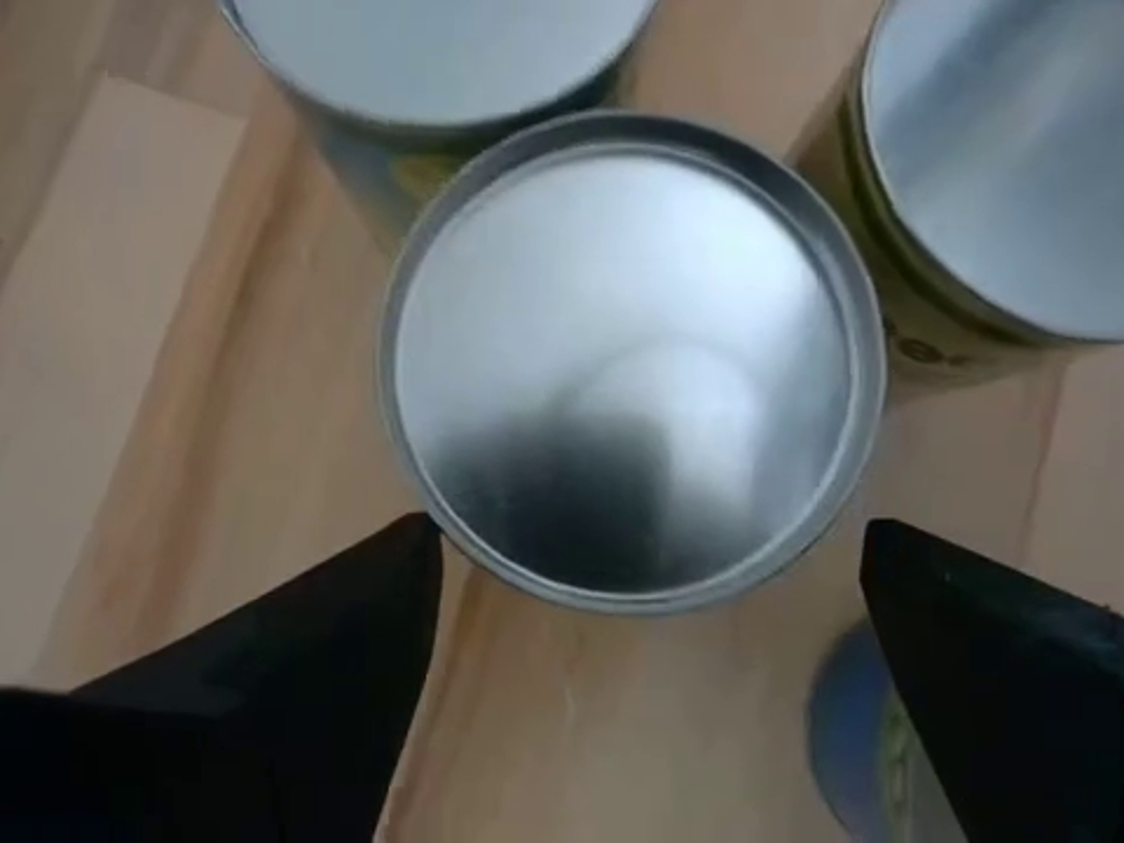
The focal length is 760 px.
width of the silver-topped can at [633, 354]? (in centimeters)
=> 6.8 centimeters
